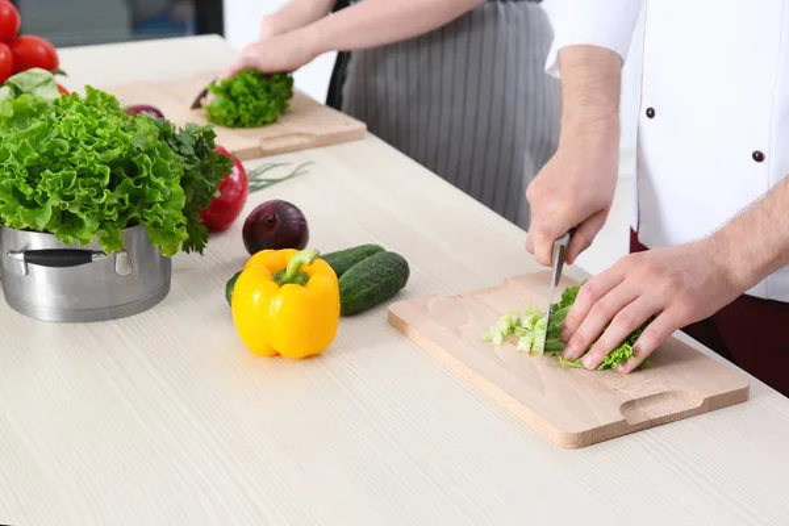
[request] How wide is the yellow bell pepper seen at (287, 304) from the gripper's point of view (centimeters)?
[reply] 9 centimeters
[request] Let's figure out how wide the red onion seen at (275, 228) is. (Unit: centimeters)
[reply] 6 centimeters
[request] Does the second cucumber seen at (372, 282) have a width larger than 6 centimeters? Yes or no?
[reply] no
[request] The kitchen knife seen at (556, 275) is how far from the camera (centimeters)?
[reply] 161 centimeters
